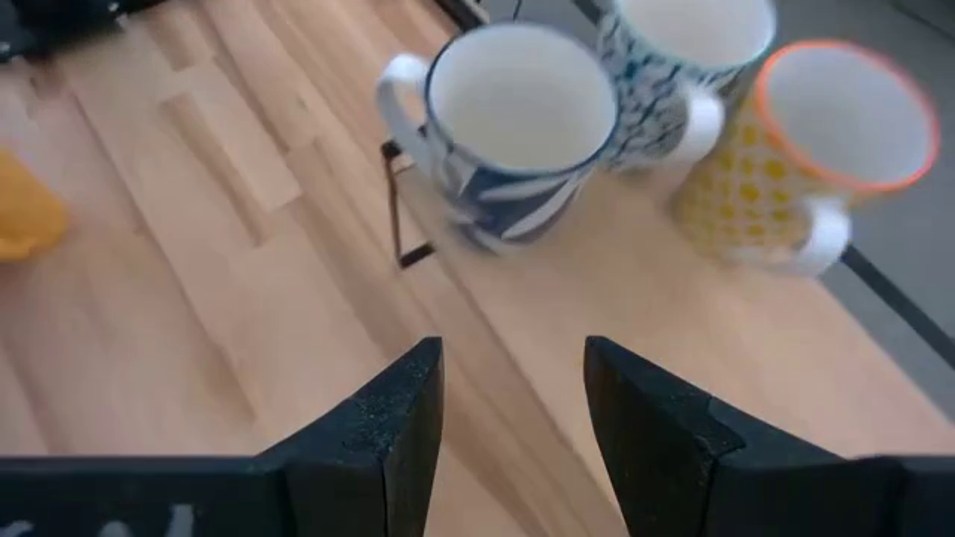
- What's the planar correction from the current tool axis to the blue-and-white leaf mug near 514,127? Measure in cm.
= right 0.9, then up 3.9
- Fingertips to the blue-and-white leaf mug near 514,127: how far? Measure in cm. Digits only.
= 14.4
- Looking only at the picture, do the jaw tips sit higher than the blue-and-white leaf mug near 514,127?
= no
